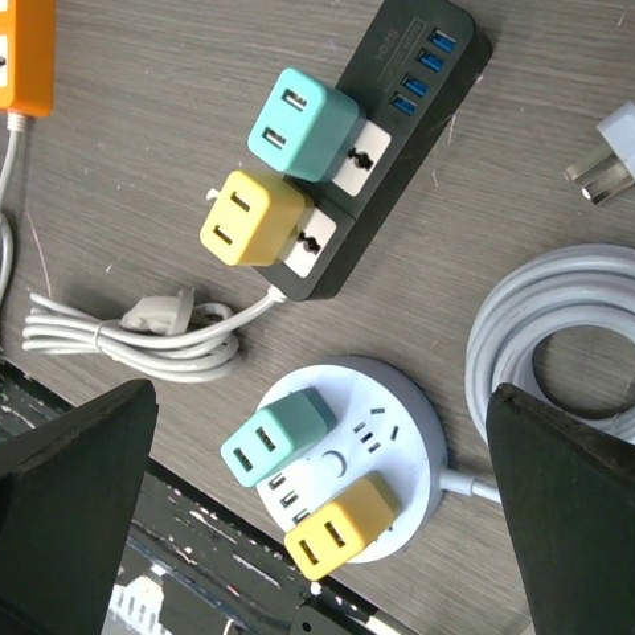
Treating the image as a 2D array with row 0 at the bottom, is the orange socket strip at (13,32) in a lower-numbered row than the yellow plug at (336,532)?
No.
With a horizontal ruler's zero at the left edge of the photo, which has the larger reading, the teal plug at (290,423) or the orange socket strip at (13,32)?
The teal plug.
Tapping the teal plug at (290,423) on its right side as the camera sees it: will that move the teal plug at (290,423) away from the orange socket strip at (13,32)?
No.
If the photo is rotated 90 degrees clockwise, which ends up farther right: the yellow plug at (336,532) or the orange socket strip at (13,32)?
The orange socket strip.
